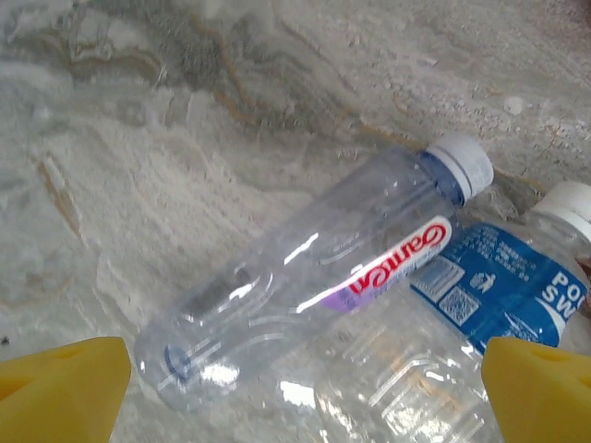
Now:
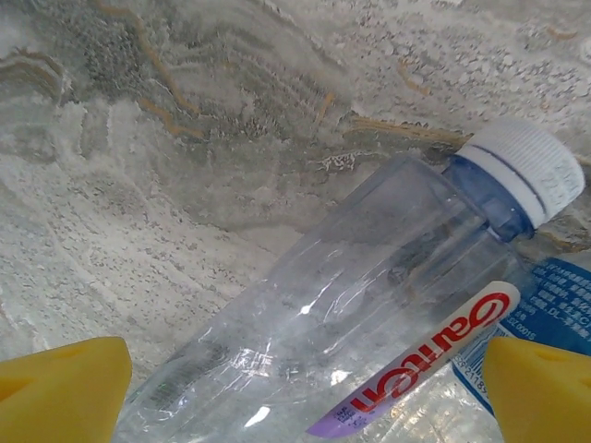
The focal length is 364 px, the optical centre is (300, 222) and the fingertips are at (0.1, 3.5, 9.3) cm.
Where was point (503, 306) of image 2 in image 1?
[442, 234]
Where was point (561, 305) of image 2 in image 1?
[476, 242]
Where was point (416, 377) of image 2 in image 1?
[389, 275]
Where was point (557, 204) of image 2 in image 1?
[478, 184]
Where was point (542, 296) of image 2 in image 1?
[467, 239]
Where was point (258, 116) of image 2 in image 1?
[296, 115]
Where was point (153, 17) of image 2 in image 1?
[233, 40]
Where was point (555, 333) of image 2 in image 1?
[473, 259]
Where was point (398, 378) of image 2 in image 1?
[378, 273]
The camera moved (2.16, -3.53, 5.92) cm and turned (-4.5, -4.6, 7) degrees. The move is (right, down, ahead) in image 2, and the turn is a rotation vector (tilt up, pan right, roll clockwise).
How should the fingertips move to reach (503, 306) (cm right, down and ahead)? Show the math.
Match in image 1: (442, 234)
Lens distortion: small
Corrected for the turn = (442, 234) rotated by (4.5, 4.6, -7) degrees = (476, 185)
Shift in y = 185 - 306 = -121 px
Pixels from centre = 185 - 222 = -37 px
Depth = (focal length * move down - pixels from centre * move ahead) / shift = (364 * (-3.53) - (-37) * 5.92) / (-121) = (-1284.92 - (-219.04)) / (-121) = -1065.88 / (-121) = 8.8 cm
Right of the camera = (x - centre x) * depth / focal length = (503 - 300) * 8.8 / 364 = 4.9 cm
Down from the camera = (y - centre y) * depth / focal length = (306 - 222) * 8.8 / 364 = 2.0 cm
Offset = (right, down, depth) - fingertips = (4.9, 2.0, 8.8) - (0.1, 3.5, 9.3) = (4.8, -1.5, -0.5) cm
Between the fingers? maybe
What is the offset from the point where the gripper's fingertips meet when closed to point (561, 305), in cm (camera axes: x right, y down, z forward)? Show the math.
Match in image 1: (476, 242)
Lens distortion: small
Corrected for the turn = (476, 242) rotated by (4.5, 4.6, -7) degrees = (513, 189)
Shift in y = 189 - 305 = -116 px
Pixels from centre = 189 - 222 = -33 px
Depth = (focal length * move down - pixels from centre * move ahead) / shift = (364 * (-3.53) - (-33) * 5.92) / (-116) = (-1284.92 - (-195.36)) / (-116) = -1089.56 / (-116) = 9.4 cm
Right of the camera = (x - centre x) * depth / focal length = (561 - 300) * 9.4 / 364 = 6.7 cm
Down from the camera = (y - centre y) * depth / focal length = (305 - 222) * 9.4 / 364 = 2.1 cm
Offset = (right, down, depth) - fingertips = (6.7, 2.1, 9.4) - (0.1, 3.5, 9.3) = (6.6, -1.4, 0.1) cm
Between the fingers? no
